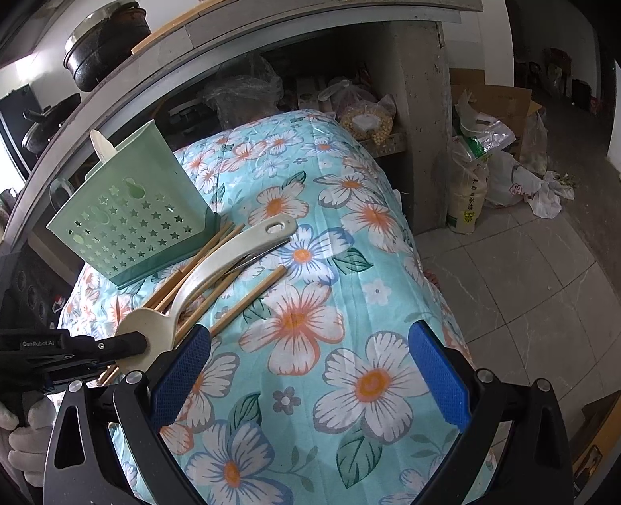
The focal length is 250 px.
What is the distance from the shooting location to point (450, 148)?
0.551m

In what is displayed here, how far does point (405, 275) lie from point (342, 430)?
110 mm

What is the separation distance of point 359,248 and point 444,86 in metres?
0.539

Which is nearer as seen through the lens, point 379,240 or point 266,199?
point 379,240

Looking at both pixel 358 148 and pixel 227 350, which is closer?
pixel 227 350

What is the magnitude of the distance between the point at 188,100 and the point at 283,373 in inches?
36.36

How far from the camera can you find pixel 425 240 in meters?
0.766

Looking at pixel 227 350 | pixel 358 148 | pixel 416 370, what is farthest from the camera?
pixel 358 148

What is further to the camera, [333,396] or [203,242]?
[203,242]

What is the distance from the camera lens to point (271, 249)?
21.1cm

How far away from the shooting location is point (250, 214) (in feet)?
0.813

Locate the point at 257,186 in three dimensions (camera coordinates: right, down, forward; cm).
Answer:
(-6.0, -7.5, 26.9)

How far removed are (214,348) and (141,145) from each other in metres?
0.175

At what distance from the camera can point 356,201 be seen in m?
0.220

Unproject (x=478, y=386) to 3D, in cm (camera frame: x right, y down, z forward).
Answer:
(5.6, 4.4, 5.8)

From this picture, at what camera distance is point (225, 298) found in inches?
7.65

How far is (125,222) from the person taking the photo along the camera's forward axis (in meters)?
0.199

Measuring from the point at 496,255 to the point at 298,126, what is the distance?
72.1cm

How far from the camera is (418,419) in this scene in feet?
0.330

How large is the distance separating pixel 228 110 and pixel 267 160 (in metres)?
0.393

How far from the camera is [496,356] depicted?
1.538 ft

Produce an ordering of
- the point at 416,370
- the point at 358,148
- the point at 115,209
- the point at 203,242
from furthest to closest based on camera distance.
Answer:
the point at 358,148, the point at 203,242, the point at 115,209, the point at 416,370

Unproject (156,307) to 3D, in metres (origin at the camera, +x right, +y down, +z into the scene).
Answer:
(-0.149, 0.053, 0.200)
